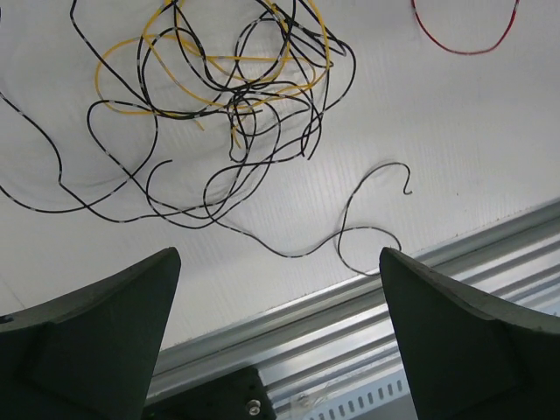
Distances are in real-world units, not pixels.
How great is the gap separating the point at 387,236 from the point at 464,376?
0.224 m

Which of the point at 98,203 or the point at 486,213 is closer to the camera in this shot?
the point at 98,203

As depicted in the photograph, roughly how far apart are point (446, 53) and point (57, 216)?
0.307 metres

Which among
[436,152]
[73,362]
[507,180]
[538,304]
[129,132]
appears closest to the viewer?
[73,362]

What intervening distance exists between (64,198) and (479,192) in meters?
0.336

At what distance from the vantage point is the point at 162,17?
20.7cm

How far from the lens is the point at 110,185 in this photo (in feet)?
0.769

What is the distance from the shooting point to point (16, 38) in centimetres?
19.7

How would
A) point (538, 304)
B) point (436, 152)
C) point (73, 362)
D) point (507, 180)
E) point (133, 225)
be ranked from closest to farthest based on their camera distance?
point (73, 362)
point (133, 225)
point (436, 152)
point (507, 180)
point (538, 304)

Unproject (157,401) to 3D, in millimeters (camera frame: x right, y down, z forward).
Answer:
(-101, 163, 299)

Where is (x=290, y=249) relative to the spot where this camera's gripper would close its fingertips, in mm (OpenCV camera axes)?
(17, 10, 131)

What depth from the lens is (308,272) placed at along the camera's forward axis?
0.291 m

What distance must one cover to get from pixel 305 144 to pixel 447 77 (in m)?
0.123

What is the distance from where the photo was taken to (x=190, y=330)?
0.951 ft

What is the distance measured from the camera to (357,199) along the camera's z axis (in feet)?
0.903

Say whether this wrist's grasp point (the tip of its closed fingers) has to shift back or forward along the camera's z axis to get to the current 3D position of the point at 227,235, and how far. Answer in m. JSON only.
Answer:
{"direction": "forward", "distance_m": 0.116}

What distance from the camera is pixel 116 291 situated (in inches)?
3.72

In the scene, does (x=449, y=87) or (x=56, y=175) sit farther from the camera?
(x=449, y=87)

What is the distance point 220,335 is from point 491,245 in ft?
0.905

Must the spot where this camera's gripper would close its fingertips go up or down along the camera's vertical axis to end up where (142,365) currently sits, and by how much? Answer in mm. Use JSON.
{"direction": "down", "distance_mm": 31}

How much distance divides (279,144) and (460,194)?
172mm

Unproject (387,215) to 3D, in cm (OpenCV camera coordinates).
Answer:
(9.9, -0.2, 28.6)

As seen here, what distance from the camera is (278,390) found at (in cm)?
32.6

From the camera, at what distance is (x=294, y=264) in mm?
286

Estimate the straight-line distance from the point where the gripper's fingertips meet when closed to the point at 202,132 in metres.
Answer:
0.123

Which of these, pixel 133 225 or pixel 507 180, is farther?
pixel 507 180

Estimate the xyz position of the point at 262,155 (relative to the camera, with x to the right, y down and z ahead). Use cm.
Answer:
(-0.7, -4.6, 24.8)
